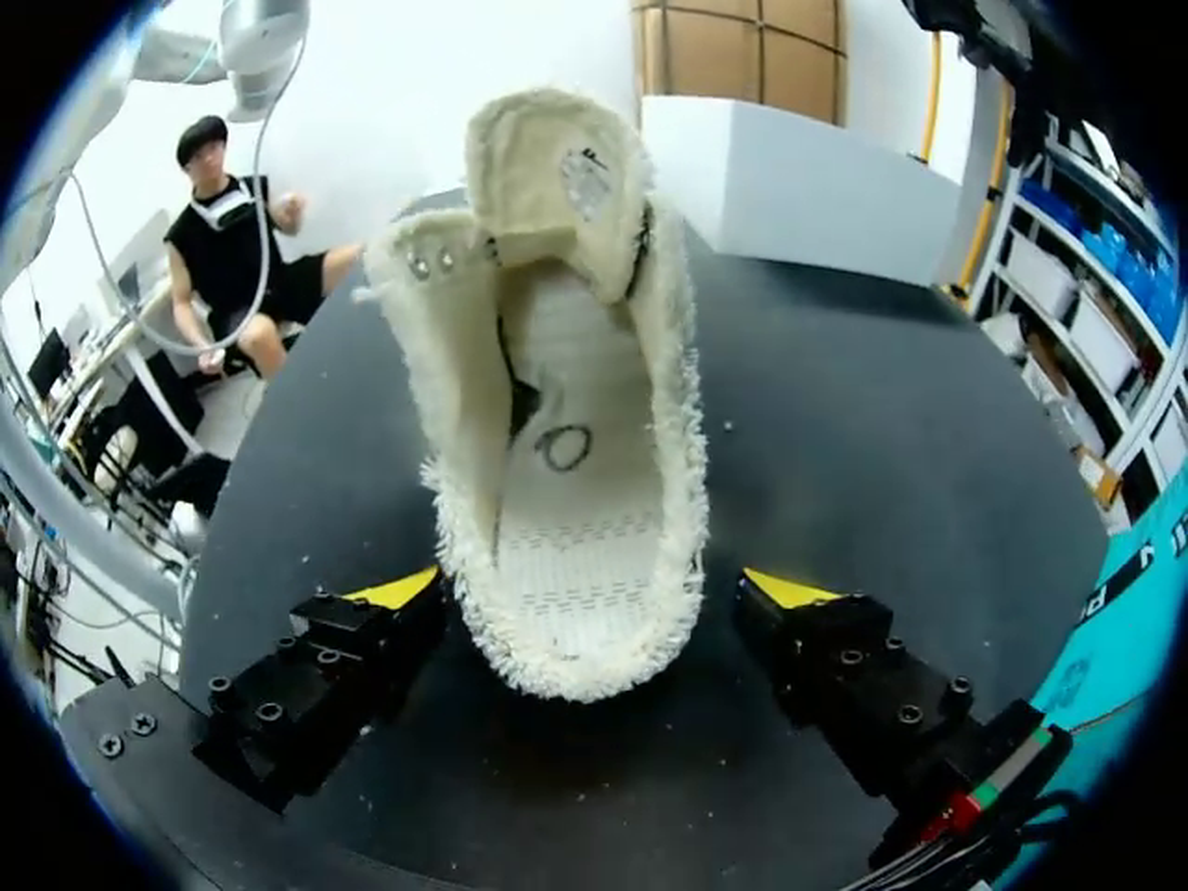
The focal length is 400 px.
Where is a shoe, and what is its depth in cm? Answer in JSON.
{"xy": [559, 411], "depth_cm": 17.0}
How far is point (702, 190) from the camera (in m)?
0.310
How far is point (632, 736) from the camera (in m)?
0.097
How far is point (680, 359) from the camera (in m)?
0.098
